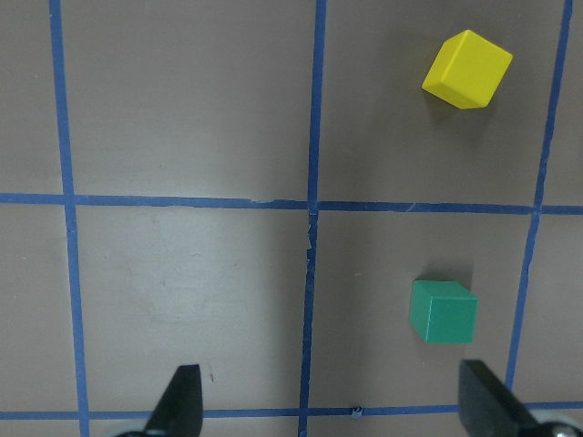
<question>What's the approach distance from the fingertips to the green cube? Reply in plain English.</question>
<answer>The fingertips would draw even with the green cube after a forward move of 24.9 cm.</answer>
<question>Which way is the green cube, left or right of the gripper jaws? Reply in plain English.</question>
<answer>From the hand's current position, the green cube is to the right.</answer>
